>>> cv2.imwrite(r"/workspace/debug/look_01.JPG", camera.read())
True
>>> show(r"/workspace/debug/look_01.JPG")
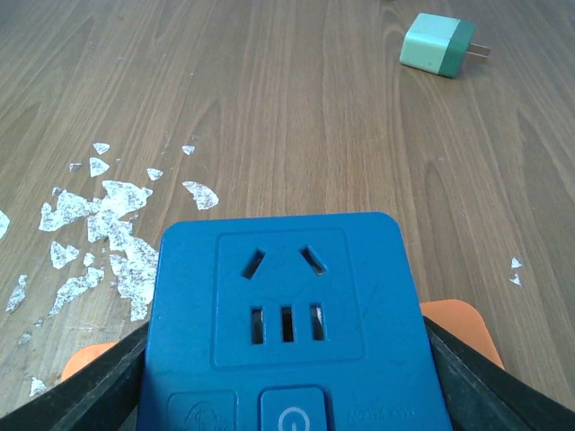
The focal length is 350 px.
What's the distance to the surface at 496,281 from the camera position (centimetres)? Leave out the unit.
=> 17.6
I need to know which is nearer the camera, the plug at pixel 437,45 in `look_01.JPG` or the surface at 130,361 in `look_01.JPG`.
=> surface at 130,361 in `look_01.JPG`
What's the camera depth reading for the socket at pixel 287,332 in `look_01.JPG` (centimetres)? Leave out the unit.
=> 7.4
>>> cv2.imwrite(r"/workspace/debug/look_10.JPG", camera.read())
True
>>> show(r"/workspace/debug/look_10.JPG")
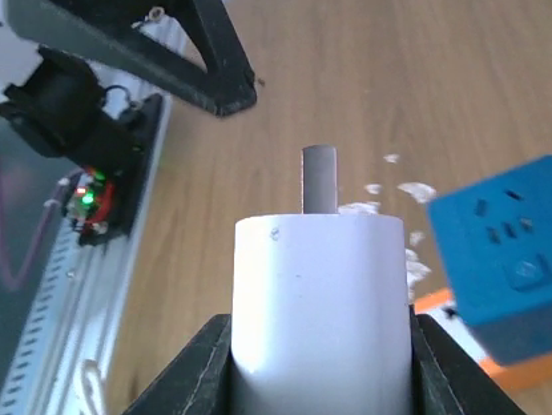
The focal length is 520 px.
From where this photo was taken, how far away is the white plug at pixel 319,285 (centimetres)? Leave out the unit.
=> 7.4
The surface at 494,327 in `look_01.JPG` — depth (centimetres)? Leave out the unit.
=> 16.3
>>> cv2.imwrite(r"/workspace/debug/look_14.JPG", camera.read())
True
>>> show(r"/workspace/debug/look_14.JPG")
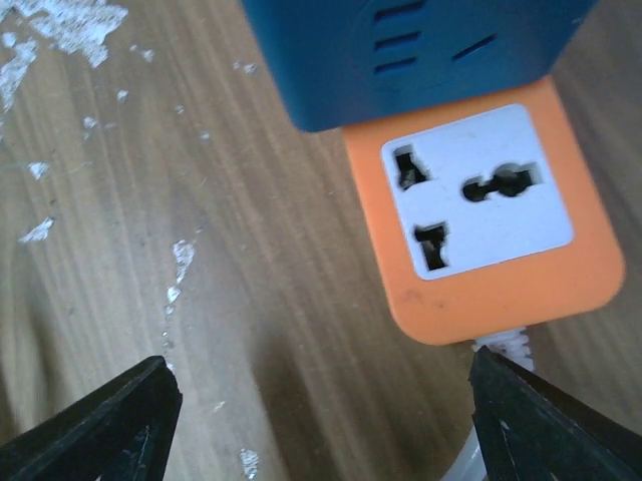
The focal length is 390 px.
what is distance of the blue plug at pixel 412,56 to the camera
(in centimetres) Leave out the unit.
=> 7.1
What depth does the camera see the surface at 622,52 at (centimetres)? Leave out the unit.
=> 11.6
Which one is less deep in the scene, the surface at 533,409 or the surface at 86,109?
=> surface at 533,409
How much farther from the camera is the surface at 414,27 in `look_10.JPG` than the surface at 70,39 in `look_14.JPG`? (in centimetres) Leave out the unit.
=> 28.5
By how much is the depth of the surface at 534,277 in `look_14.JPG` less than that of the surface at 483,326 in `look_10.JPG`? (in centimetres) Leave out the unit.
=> 10.7
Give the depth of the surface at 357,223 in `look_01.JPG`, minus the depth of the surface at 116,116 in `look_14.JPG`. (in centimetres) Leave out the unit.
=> -5.8
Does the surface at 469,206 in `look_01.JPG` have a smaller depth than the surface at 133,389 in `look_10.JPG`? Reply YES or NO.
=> YES.
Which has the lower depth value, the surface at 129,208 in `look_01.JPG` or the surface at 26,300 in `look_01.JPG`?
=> surface at 26,300 in `look_01.JPG`
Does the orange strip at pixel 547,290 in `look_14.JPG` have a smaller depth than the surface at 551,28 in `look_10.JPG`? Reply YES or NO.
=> YES.
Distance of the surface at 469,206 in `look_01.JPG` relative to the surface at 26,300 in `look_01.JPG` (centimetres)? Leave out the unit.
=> 24.1
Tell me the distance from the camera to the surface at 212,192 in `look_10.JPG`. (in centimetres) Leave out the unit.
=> 47.9
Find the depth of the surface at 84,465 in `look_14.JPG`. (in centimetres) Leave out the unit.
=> 6.9
